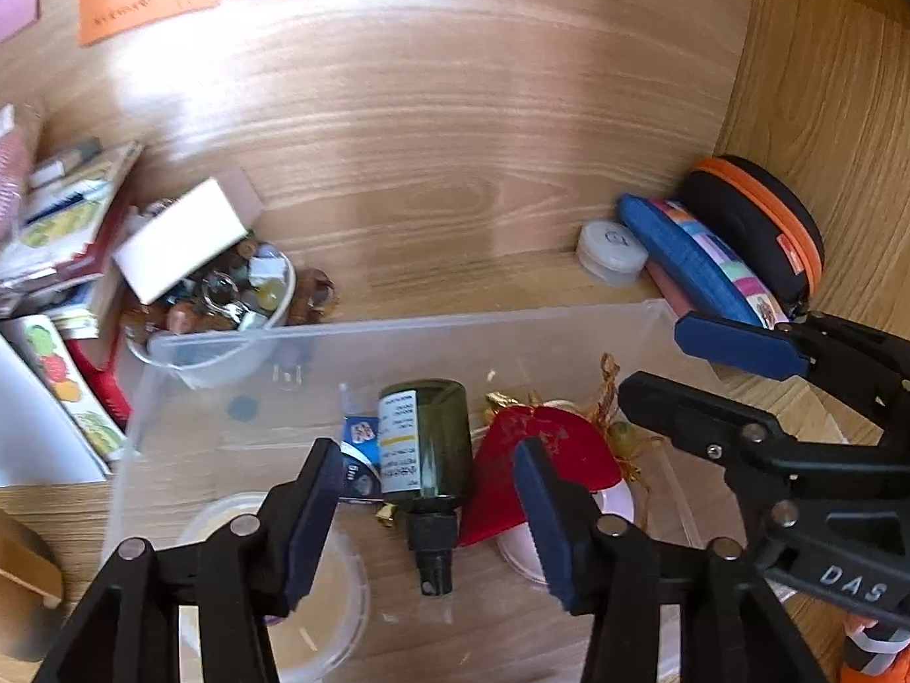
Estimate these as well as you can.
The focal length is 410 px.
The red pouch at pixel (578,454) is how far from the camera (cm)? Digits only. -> 15
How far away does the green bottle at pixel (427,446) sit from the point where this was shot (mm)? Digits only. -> 162
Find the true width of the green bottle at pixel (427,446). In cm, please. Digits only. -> 4
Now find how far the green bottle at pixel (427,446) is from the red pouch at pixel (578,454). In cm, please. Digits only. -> 6
